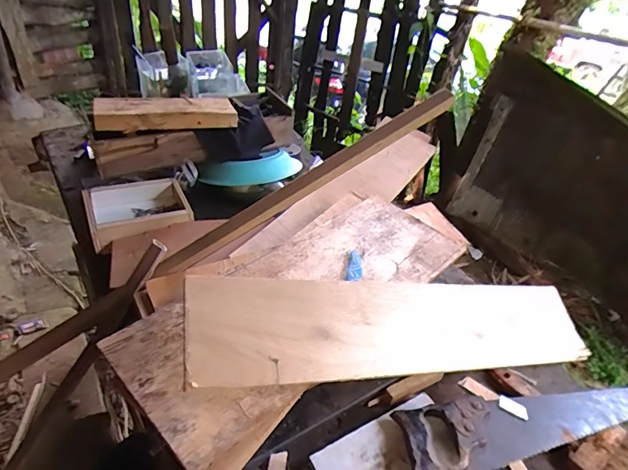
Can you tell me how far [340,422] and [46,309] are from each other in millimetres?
1628

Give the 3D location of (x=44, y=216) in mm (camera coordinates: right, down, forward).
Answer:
(-1473, -100, 2297)

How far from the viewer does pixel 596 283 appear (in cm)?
209.9

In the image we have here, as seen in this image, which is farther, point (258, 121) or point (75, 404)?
point (75, 404)

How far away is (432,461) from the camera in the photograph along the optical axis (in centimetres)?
48.8

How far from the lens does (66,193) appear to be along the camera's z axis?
910mm

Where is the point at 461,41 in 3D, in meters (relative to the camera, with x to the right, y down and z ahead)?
(0.905, -1.189, 2.584)

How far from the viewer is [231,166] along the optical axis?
0.87m

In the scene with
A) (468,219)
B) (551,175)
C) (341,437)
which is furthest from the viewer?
(468,219)

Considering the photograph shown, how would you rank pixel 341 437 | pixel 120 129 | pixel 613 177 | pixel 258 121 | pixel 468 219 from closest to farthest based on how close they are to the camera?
pixel 341 437 → pixel 120 129 → pixel 258 121 → pixel 613 177 → pixel 468 219

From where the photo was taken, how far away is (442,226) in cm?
88.6

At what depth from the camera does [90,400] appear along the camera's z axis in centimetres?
140.2

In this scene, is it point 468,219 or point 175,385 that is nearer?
point 175,385

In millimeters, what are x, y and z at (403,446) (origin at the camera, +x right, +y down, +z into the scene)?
(111, 264, 523)

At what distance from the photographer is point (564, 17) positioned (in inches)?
86.09

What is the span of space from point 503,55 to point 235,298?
2.35 metres

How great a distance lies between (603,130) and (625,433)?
1978mm

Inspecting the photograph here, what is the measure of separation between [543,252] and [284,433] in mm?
2214

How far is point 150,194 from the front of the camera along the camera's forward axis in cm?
84.1

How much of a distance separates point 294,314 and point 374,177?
522mm

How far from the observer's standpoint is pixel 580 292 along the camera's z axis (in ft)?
7.02

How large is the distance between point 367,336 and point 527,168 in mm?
2180

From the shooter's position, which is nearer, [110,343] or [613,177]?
[110,343]
